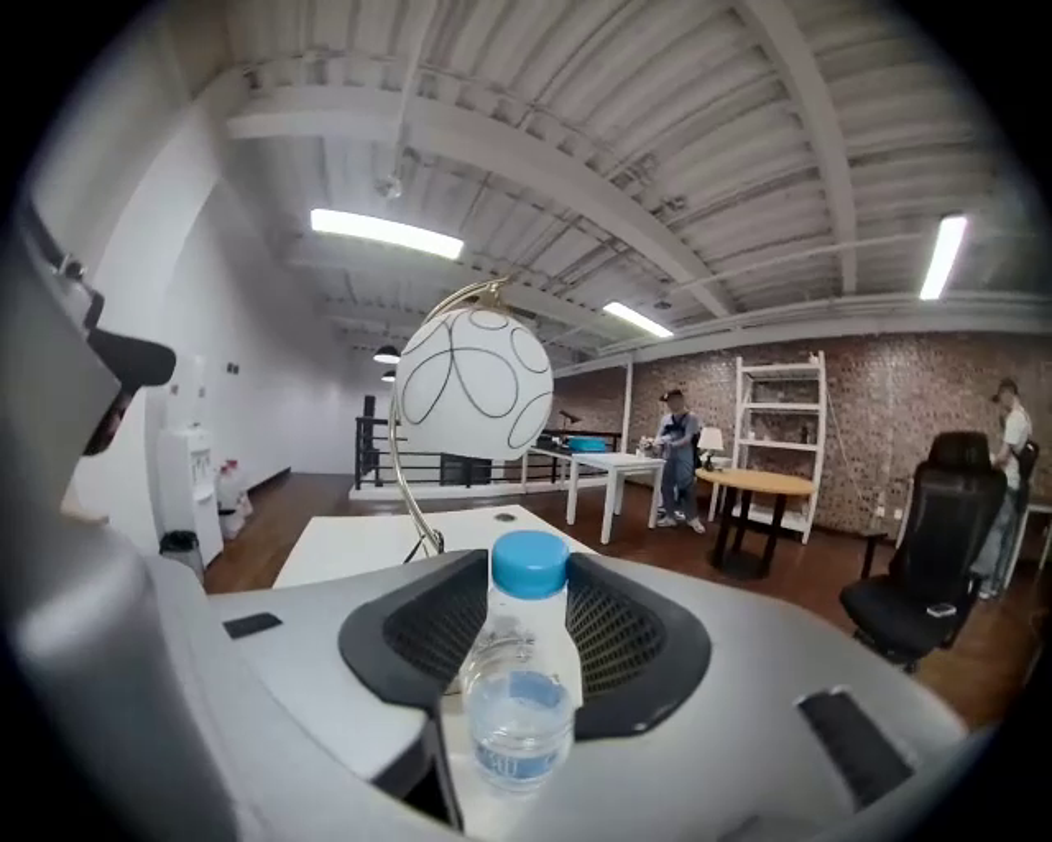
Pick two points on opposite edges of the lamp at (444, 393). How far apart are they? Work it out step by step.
Physical size ~ 10.4 cm
Opposite edges: (401, 356), (519, 457)
Apparent size = sqrt((519 - 401)**2 + (457 - 356)**2) = 155 px
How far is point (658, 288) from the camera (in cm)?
287.9
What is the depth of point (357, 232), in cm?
136.8
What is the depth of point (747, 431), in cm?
274.9
